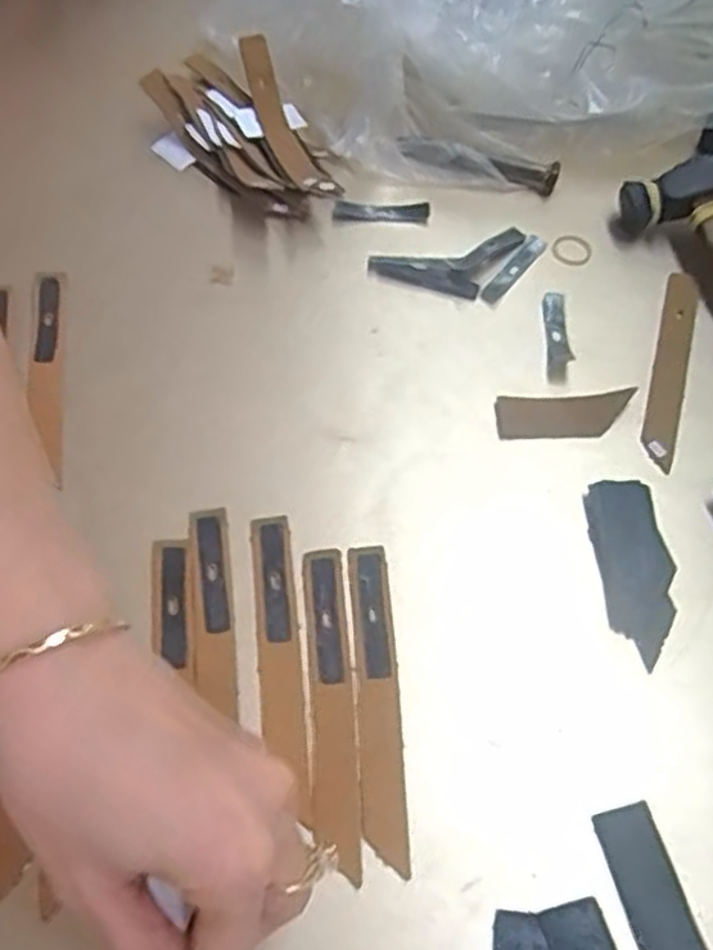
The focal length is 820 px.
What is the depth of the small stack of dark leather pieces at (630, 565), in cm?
35.3
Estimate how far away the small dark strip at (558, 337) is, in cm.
42.2
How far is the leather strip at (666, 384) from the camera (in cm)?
41.2
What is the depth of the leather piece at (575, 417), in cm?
39.7
